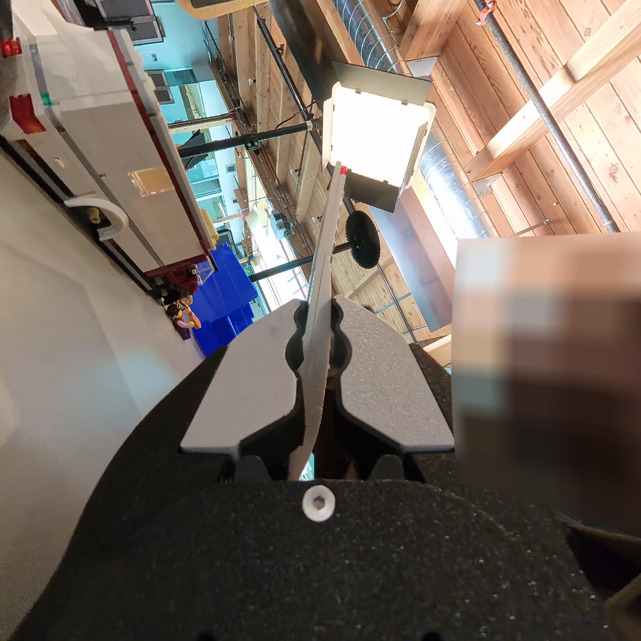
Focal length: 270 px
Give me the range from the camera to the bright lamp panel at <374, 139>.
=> roughly 731 millimetres
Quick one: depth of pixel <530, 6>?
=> roughly 1806 millimetres
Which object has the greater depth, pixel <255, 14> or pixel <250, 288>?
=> pixel <255, 14>
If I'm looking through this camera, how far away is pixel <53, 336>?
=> roughly 100 millimetres
